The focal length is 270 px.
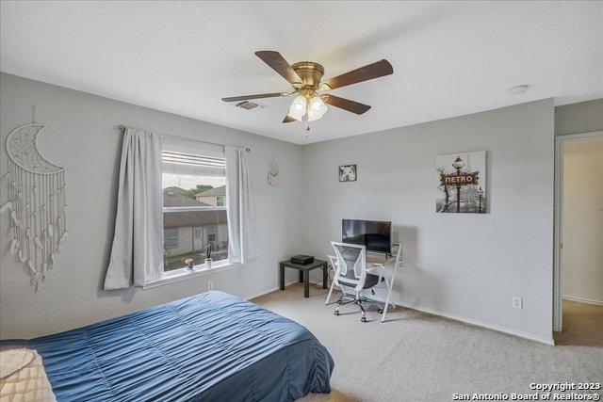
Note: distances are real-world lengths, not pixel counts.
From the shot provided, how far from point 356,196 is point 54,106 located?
355 cm

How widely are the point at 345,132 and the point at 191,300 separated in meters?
2.93

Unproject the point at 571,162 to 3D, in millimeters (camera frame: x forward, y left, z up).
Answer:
(3820, -3827, 548)

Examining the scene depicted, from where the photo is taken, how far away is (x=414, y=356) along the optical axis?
2.50 meters

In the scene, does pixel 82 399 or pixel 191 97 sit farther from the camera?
pixel 191 97

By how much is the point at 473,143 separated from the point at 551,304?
1.80 meters

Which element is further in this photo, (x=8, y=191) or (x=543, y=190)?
(x=543, y=190)

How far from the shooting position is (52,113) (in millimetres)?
2262

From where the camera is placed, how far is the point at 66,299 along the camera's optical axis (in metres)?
2.31

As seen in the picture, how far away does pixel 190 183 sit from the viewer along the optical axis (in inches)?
133

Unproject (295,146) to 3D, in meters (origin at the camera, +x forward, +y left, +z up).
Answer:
(4.67, 0.11, 0.95)

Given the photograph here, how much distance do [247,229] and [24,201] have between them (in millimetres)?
2214

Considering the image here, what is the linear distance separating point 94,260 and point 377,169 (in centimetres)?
348

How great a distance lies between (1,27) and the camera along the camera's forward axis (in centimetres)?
153

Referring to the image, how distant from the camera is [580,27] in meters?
1.54

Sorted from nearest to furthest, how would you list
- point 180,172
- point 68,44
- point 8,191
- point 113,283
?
point 68,44 → point 8,191 → point 113,283 → point 180,172

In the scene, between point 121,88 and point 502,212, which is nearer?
point 121,88

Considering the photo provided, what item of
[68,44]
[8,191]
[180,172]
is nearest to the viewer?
[68,44]

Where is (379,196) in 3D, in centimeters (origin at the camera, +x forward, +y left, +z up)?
(389, -112, 7)

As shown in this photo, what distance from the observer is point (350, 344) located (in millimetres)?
2723

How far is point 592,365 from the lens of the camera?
2.28 m

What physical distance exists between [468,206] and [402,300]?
4.97 feet

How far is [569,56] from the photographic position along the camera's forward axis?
185 cm
